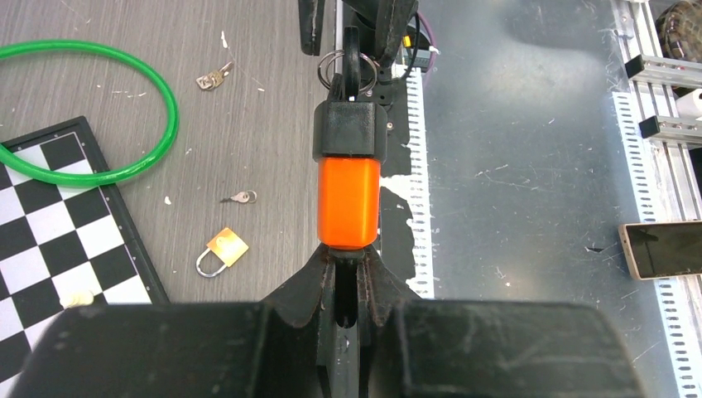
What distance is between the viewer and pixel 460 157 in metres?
0.50

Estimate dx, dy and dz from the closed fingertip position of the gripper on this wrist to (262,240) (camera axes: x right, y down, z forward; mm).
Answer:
(-101, 30, 275)

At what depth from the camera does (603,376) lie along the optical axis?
1.19 inches

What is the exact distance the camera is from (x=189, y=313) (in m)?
0.03

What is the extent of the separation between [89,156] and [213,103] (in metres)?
0.15

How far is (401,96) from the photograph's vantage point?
0.51 meters

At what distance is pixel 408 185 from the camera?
477 millimetres

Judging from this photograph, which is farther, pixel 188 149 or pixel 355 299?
pixel 188 149

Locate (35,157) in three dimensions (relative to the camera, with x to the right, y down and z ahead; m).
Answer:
(-0.341, -0.046, 0.382)

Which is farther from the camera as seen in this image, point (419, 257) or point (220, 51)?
point (220, 51)

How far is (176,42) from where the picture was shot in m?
0.47

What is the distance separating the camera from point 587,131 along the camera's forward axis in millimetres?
558

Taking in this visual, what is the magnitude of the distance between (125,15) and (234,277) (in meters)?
0.38

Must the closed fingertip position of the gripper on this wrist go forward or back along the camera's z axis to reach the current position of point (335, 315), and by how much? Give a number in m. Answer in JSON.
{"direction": "back", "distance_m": 0.039}

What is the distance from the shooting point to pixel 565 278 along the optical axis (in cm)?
48.1

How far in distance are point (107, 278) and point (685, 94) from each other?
3.008 ft

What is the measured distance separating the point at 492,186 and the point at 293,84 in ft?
1.01

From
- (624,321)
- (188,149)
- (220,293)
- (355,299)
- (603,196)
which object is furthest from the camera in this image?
(603,196)

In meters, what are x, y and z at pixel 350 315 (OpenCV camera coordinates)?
(0.000, 0.036, 0.112)

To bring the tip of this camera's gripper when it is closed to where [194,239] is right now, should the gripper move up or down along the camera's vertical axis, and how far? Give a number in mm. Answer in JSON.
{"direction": "down", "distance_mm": 27}

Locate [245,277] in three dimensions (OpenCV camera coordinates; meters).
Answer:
(-0.121, 0.089, 0.409)

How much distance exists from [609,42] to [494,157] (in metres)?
0.35

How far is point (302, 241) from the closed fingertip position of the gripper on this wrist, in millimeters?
291

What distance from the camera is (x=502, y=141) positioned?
0.52m

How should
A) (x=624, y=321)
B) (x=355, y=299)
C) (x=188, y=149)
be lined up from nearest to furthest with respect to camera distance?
(x=355, y=299), (x=188, y=149), (x=624, y=321)

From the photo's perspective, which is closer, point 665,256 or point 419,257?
point 419,257

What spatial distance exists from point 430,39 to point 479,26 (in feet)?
0.32
